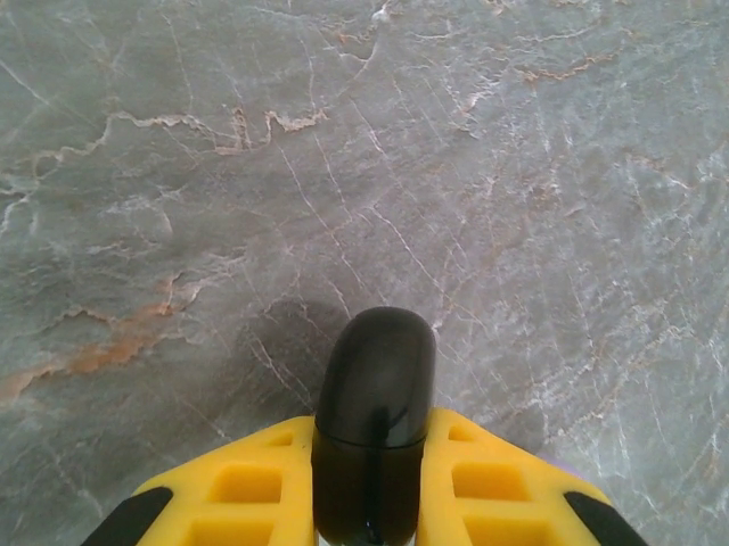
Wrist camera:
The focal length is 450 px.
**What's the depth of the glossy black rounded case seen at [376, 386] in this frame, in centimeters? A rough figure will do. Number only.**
7

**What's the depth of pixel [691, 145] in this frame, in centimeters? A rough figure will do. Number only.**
20

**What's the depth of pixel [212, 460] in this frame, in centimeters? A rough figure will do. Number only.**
7

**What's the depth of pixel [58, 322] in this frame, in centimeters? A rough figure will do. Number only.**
9

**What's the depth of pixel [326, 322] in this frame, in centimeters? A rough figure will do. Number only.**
12

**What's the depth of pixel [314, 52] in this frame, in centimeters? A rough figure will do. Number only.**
12

